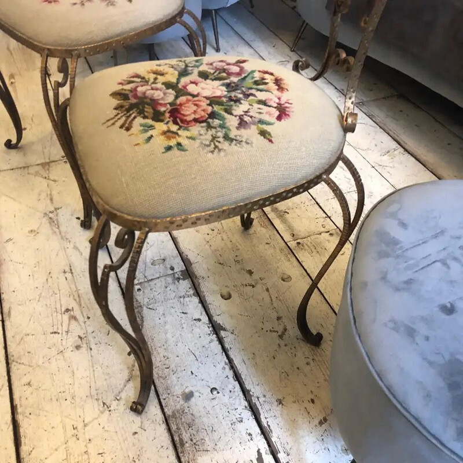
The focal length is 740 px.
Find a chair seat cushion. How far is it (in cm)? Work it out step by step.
Pixel: (199, 133)
Endpoints: (74, 140), (340, 126)
Span in the image = sqrt((340 - 74)**2 + (140 - 126)**2) = 266 px
Actual span ~ 44.0 cm
Distance from the camera = focal length * actual span / span in the image = 740 * 44.0 / 266 = 122.4 cm
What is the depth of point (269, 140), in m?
1.20
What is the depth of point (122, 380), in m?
1.46
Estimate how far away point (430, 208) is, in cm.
118.6
